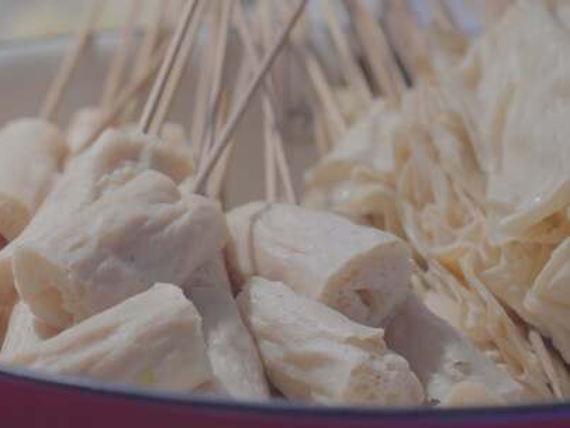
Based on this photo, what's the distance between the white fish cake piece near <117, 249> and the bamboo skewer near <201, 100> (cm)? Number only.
19.3
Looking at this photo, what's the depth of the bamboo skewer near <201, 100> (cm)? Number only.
64.2
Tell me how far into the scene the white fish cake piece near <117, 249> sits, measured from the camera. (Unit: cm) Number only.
45.9
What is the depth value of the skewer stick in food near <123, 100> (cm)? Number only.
62.3
